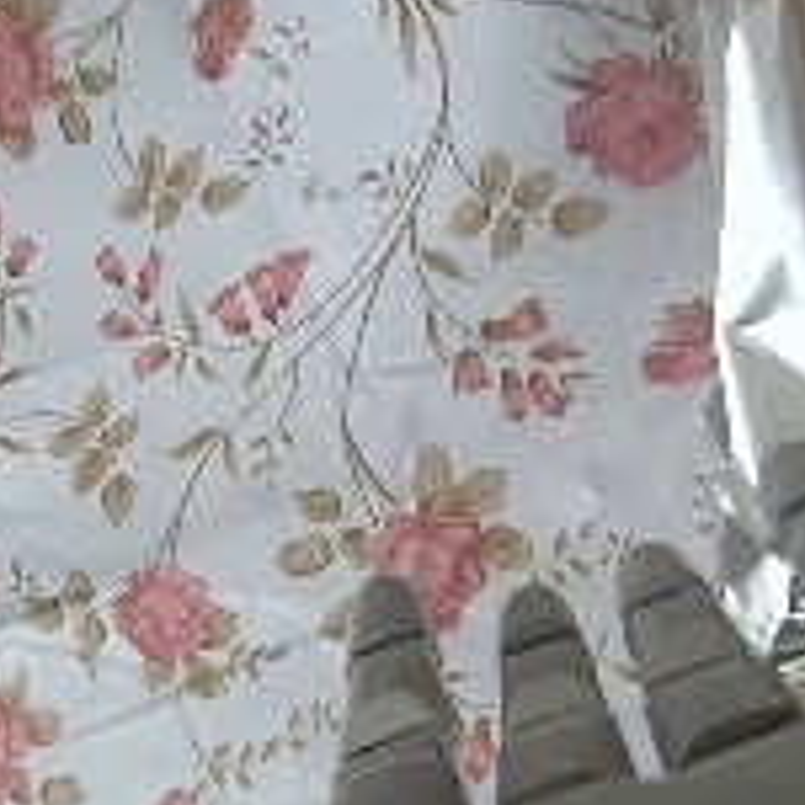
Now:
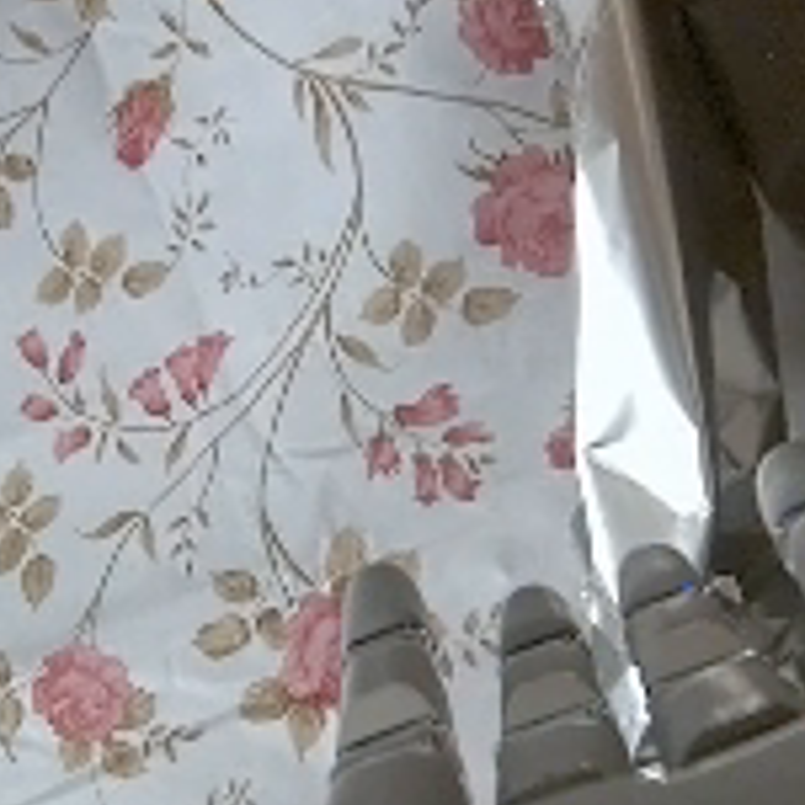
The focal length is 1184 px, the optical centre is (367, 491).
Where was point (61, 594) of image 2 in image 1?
[141, 513]
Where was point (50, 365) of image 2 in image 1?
[128, 282]
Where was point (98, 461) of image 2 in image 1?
[178, 379]
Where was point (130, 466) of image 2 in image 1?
[210, 385]
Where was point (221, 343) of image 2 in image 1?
[302, 259]
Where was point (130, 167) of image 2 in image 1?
[209, 80]
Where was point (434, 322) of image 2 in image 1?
[524, 235]
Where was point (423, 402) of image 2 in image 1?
[512, 317]
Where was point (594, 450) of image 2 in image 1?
[738, 328]
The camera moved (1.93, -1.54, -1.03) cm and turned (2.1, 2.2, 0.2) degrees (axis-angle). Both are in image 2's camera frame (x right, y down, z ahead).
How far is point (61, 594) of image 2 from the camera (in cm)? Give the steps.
Same point in image 1: (141, 513)
Lens distortion: small, but non-square pixels can throw off triangulation
Depth ~ 58.9 cm
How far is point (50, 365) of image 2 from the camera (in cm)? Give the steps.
Same point in image 1: (128, 282)
Lens distortion: small, but non-square pixels can throw off triangulation
Depth ~ 61.8 cm
